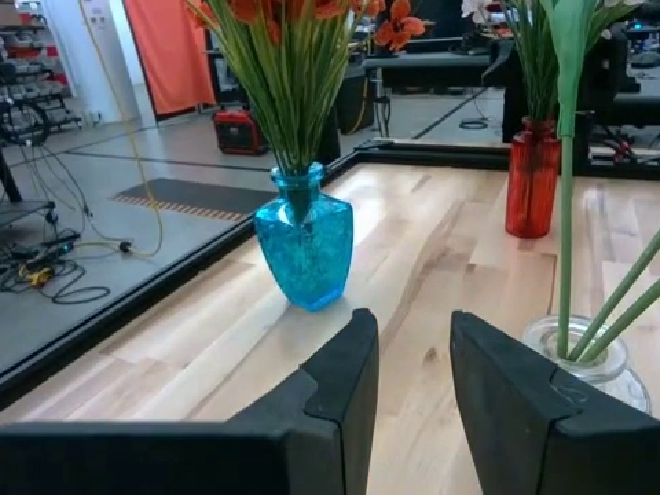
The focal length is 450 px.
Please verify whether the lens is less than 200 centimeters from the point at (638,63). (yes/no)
Yes.

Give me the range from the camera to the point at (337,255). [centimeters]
40

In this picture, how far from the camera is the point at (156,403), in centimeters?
33

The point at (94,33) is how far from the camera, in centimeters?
517

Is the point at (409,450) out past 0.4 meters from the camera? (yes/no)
No.

